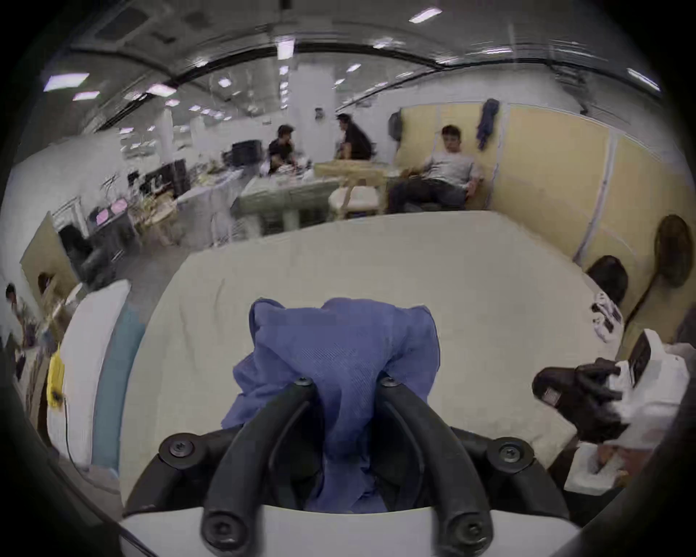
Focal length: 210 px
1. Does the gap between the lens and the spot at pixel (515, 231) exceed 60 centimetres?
yep
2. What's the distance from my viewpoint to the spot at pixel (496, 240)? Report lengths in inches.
33.7 inches or so.
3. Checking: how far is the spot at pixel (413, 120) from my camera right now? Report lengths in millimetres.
Looks like 2243 millimetres.
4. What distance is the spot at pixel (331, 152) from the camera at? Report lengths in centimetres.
Estimated at 544.3 centimetres.
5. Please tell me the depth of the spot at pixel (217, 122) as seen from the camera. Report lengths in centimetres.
It's 460.1 centimetres away.
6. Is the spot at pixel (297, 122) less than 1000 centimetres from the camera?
yep
